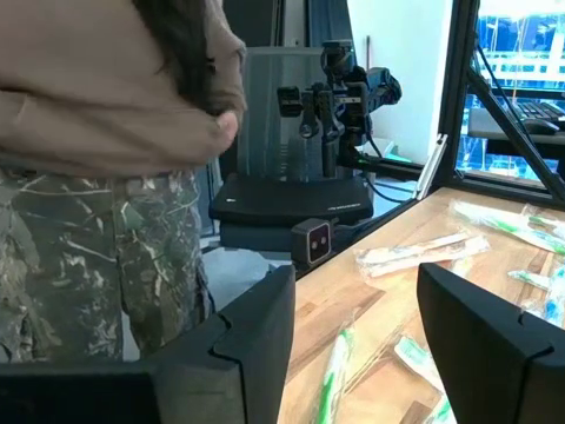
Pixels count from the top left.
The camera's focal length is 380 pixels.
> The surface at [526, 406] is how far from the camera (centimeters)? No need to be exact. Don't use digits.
five centimetres
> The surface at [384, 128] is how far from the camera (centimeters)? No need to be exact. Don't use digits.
three hundred sixty-four centimetres
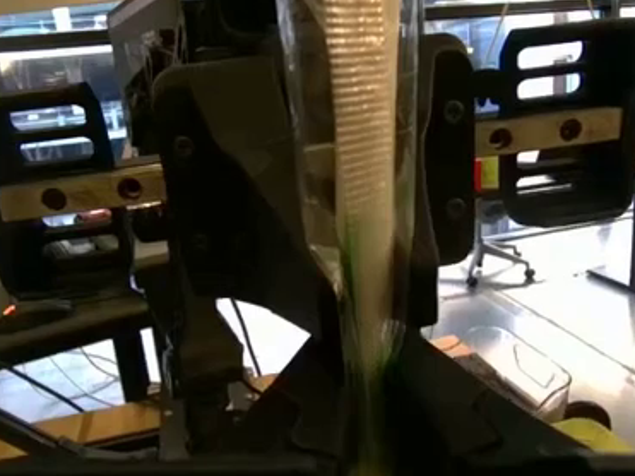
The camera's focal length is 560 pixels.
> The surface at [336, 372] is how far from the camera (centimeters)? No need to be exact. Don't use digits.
eight centimetres
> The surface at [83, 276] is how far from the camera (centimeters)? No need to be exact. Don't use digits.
seventeen centimetres
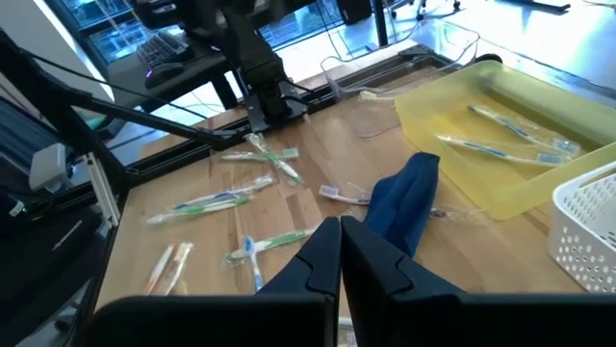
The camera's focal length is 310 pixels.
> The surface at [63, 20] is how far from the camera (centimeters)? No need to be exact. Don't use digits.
two hundred eighty-six centimetres
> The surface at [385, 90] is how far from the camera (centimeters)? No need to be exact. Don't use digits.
sixty-seven centimetres
